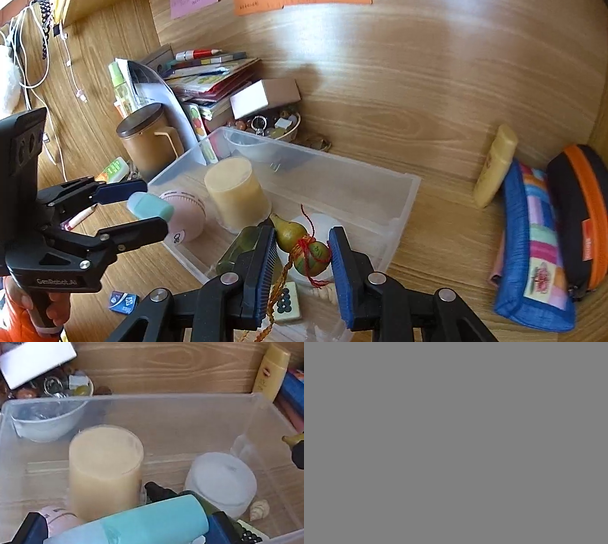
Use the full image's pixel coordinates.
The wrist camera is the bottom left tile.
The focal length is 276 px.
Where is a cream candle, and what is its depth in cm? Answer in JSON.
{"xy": [105, 470], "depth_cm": 18.0}
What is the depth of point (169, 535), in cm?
10.7
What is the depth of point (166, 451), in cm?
29.1
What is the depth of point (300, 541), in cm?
15.6
